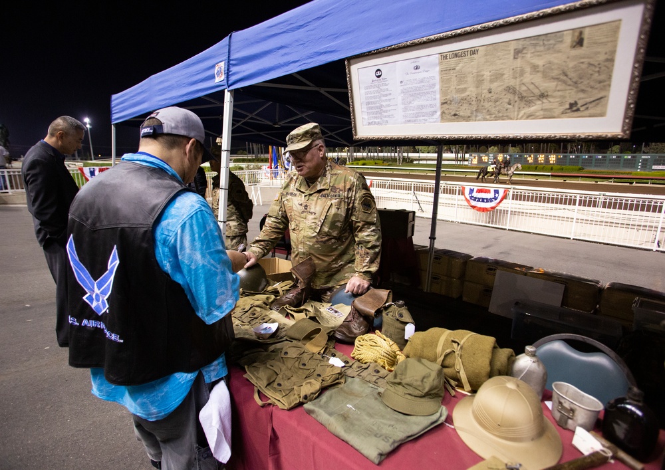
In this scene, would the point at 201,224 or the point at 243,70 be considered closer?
the point at 201,224

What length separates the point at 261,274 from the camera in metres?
2.98

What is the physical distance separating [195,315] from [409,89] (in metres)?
1.46

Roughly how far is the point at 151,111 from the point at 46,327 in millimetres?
2888

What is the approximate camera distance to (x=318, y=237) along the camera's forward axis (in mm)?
2691

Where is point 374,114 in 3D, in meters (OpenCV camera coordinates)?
(0.24, -0.68, 1.87)

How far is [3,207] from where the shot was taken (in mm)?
12492

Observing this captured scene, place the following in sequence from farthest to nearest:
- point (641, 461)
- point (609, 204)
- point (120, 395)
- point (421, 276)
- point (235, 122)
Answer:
point (609, 204), point (235, 122), point (421, 276), point (120, 395), point (641, 461)

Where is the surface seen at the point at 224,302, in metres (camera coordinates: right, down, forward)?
(-0.42, 0.26, 1.29)

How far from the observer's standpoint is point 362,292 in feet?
7.76

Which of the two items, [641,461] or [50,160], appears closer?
[641,461]

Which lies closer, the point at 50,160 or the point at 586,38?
the point at 586,38

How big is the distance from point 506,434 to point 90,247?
166 centimetres

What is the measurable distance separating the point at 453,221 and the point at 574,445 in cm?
1070

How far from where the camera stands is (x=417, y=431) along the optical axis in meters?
1.29

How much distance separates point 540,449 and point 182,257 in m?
1.44

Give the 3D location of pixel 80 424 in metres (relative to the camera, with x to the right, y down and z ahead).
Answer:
(-1.88, 1.41, 2.48)

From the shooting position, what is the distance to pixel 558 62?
125 centimetres

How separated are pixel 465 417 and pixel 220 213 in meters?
2.36

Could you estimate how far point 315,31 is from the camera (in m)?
2.11

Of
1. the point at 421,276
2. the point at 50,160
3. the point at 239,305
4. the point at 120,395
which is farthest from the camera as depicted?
the point at 421,276

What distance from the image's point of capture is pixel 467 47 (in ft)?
4.78

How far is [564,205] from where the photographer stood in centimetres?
952
